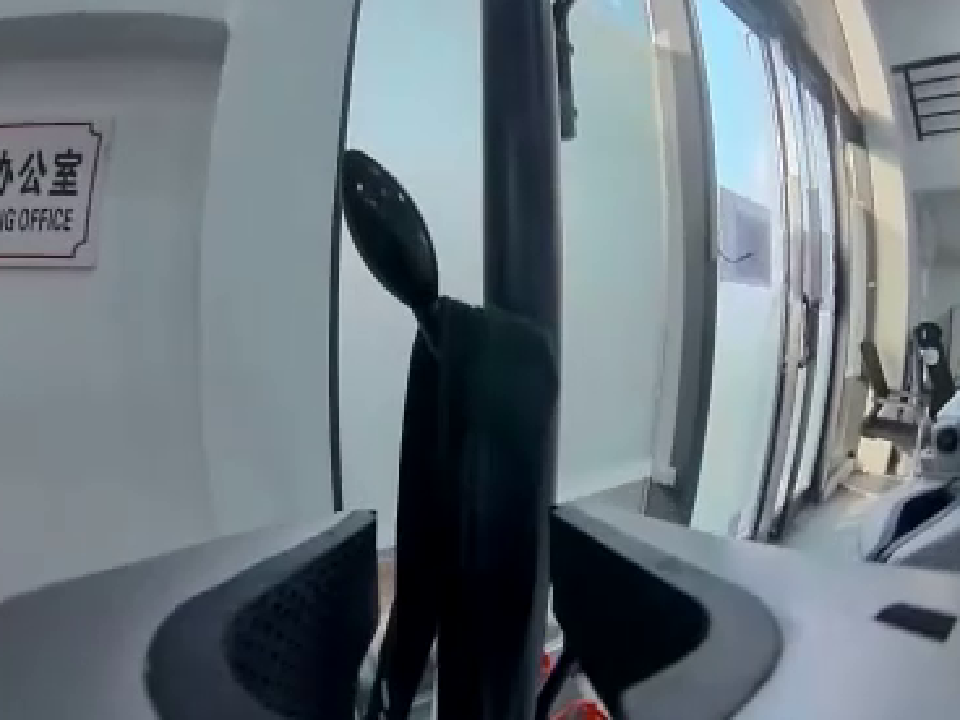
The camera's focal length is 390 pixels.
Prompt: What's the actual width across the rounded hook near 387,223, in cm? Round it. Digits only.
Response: 2

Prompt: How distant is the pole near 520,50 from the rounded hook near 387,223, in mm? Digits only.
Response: 70

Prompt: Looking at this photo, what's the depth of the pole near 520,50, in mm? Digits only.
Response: 106

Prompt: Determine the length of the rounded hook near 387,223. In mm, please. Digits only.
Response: 49

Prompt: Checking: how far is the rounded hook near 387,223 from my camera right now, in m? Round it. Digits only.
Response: 0.09

